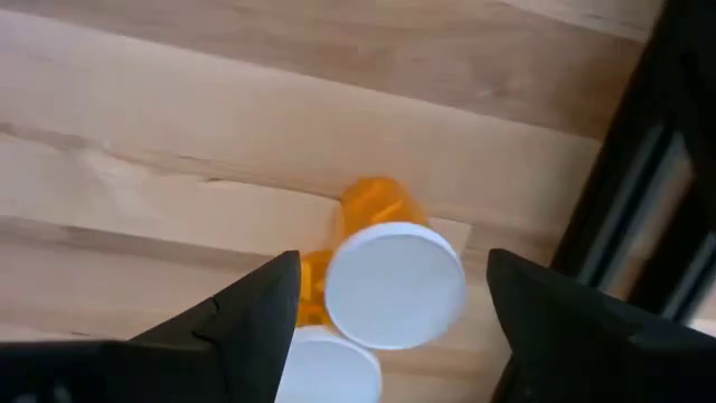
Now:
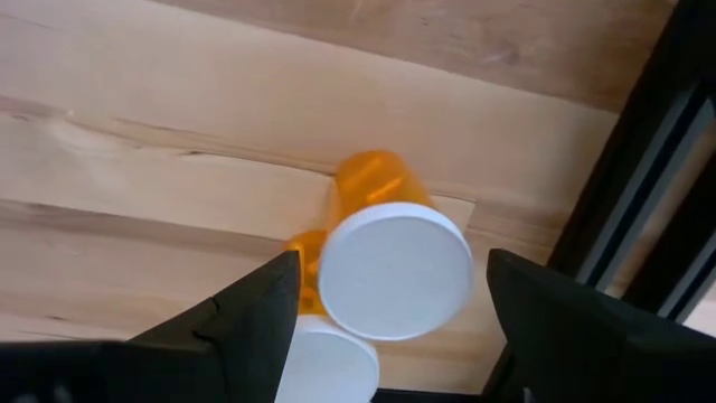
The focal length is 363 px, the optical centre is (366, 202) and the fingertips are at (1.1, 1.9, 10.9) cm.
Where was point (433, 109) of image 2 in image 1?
[430, 139]
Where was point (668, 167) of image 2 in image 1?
[649, 190]
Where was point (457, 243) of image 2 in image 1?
[450, 260]
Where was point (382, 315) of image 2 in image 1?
[382, 322]
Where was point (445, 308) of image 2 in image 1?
[440, 318]
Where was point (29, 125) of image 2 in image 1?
[69, 156]
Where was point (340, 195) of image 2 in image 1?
[345, 217]
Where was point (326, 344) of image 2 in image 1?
[329, 351]
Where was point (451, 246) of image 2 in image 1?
[445, 263]
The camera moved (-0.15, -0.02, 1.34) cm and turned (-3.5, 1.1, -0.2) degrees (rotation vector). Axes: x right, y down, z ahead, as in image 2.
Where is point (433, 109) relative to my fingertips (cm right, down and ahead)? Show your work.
In image 1: (430, 139)
Lens distortion: small
With the camera's turn undone = (430, 139) rotated by (3.5, -1.1, 0.2) degrees = (424, 116)
Parallax in x = 424 - 433 = -9 px, too small to triangulate
Depth by eye ≈ 14.8 cm
Right of the camera = (x - centre x) * depth / focal length = (433 - 366) * 14.8 / 363 = 2.7 cm
Down from the camera = (y - centre y) * depth / focal length = (109 - 202) * 14.8 / 363 = -3.8 cm
From the fingertips = (right, down, depth) - fingertips = (2.7, -3.8, 14.8) - (1.1, 1.9, 10.9) = (1.6, -5.7, 3.9) cm
Between the fingers? no
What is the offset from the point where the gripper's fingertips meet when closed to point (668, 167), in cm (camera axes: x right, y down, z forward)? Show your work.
In image 1: (649, 190)
Lens distortion: small
With the camera's turn undone = (649, 190) rotated by (3.5, -1.1, 0.2) degrees = (639, 169)
Parallax in x = 639 - 668 = -29 px
Pixels from centre = 639 - 366 = 273 px
Depth = (focal length * move right - pixels from centre * move ahead) / parallax = (363 * (-0.15) - 273 * 1.34) / (-29) = (-54.45 - 365.82) / (-29) = -420.27 / (-29) = 14.5 cm
Right of the camera = (x - centre x) * depth / focal length = (668 - 366) * 14.5 / 363 = 12.1 cm
Down from the camera = (y - centre y) * depth / focal length = (167 - 202) * 14.5 / 363 = -1.4 cm
From the fingertips = (right, down, depth) - fingertips = (12.1, -1.4, 14.5) - (1.1, 1.9, 10.9) = (11.0, -3.3, 3.6) cm
Between the fingers? no
